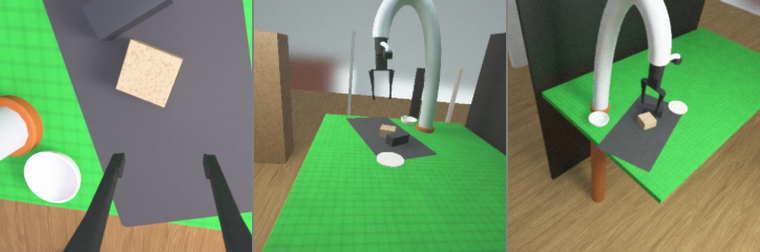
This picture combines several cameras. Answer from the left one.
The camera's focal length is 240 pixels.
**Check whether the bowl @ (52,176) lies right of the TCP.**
No.

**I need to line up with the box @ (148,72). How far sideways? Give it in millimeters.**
Left by 19 mm.

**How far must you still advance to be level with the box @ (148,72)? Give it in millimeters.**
120 mm.

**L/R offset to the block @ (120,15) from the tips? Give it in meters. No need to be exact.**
Left by 0.05 m.

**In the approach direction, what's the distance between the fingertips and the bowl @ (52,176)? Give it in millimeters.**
136 mm.

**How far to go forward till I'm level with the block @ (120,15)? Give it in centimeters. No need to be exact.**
13 cm.

